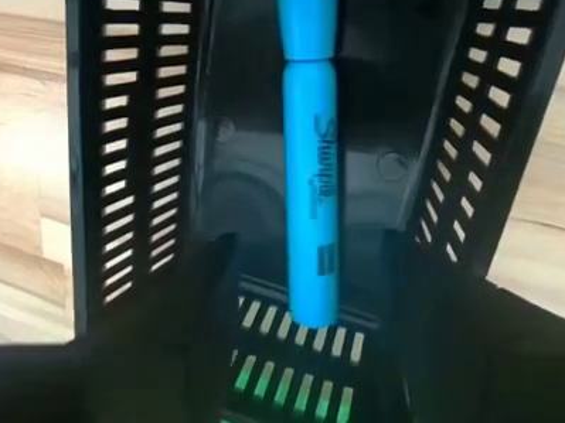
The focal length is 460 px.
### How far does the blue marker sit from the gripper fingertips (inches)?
about 1.8 inches

